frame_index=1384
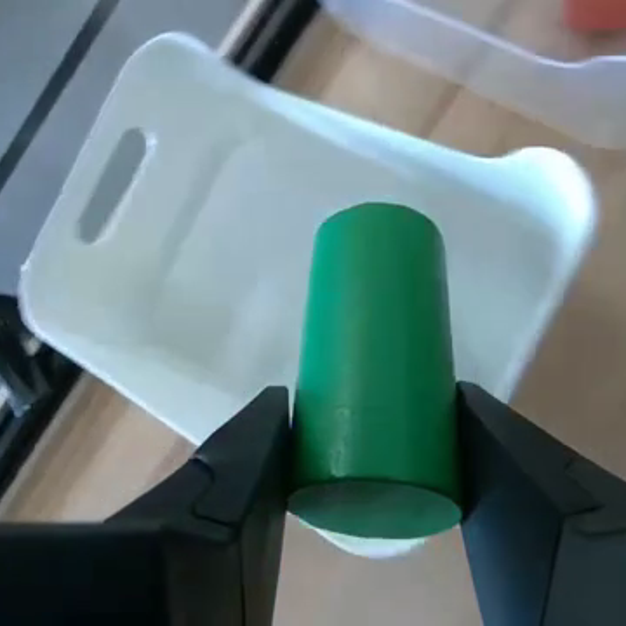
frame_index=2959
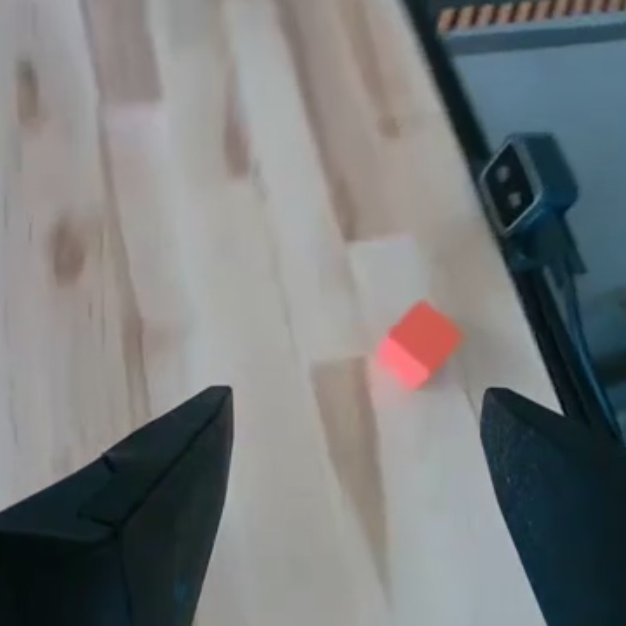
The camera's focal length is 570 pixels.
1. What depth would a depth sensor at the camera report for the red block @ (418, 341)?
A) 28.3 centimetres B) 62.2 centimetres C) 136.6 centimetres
A)
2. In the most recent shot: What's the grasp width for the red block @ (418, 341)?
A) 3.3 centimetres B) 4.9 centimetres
A)
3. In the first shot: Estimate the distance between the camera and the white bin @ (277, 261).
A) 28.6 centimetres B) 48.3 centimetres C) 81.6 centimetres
A)
